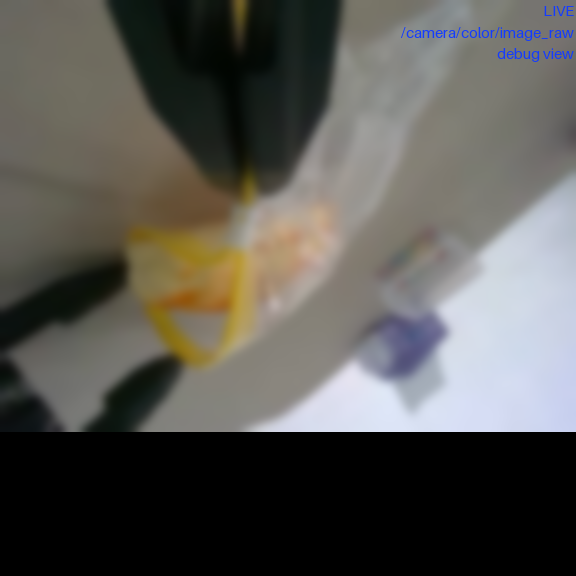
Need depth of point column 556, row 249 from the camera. Seen from the camera, point column 556, row 249 lies at a depth of 67.8 centimeters.
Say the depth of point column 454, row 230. Looking through the camera, point column 454, row 230 is about 43.7 centimeters away.
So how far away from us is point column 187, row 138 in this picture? From the lens, point column 187, row 138 is about 7.0 centimeters away.
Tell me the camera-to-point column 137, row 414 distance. Seen from the camera, point column 137, row 414 lies at a depth of 18.1 centimeters.
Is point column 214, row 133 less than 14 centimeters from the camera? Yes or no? Yes.
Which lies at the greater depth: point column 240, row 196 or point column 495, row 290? As for point column 240, row 196 and point column 495, row 290, the farther away is point column 495, row 290.
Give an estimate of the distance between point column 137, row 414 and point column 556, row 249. The Euclidean distance from point column 137, row 414 to point column 556, row 249 measures 77.9 centimeters.
